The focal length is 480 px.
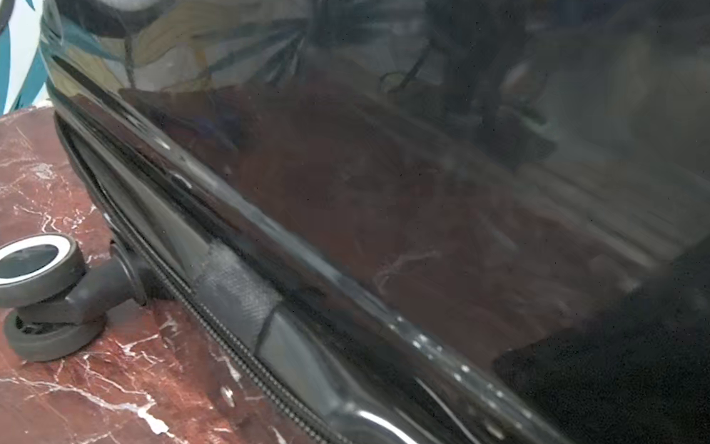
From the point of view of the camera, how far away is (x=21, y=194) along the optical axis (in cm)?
40.4

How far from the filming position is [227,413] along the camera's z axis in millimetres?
243

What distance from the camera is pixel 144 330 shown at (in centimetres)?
28.7

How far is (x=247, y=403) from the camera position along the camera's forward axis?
24.9 cm

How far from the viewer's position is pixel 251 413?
244 millimetres

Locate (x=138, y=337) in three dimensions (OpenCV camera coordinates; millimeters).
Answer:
(-132, 66, 283)

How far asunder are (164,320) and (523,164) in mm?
272

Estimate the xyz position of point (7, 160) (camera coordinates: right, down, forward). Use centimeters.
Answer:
(-32.5, -5.2, 44.9)

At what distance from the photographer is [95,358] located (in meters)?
0.269

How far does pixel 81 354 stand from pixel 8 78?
44.0 centimetres

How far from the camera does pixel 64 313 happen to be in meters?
0.257

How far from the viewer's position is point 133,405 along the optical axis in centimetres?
24.6

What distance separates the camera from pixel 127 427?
0.772ft

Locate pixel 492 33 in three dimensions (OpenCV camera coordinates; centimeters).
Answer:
(1.9, -2.4, 7.2)
